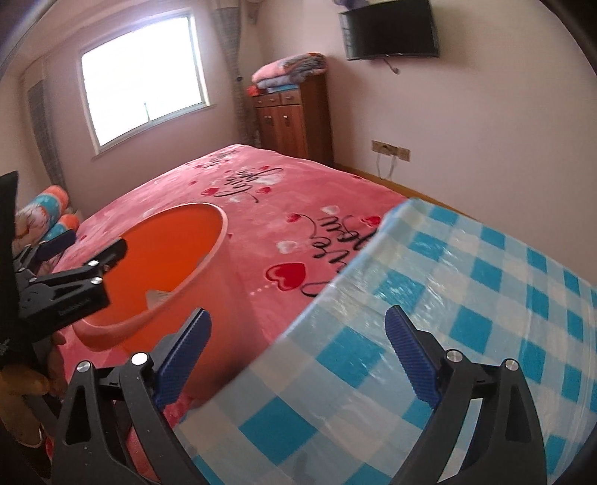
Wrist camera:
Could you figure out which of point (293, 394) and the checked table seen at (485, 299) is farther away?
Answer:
the checked table seen at (485, 299)
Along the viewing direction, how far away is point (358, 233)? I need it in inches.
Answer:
22.0 inches
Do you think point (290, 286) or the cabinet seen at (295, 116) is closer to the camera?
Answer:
point (290, 286)
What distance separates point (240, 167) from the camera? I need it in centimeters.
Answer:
108.4 centimeters
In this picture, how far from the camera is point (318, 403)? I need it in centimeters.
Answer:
18.5 centimeters
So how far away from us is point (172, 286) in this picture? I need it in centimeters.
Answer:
31.7 centimeters
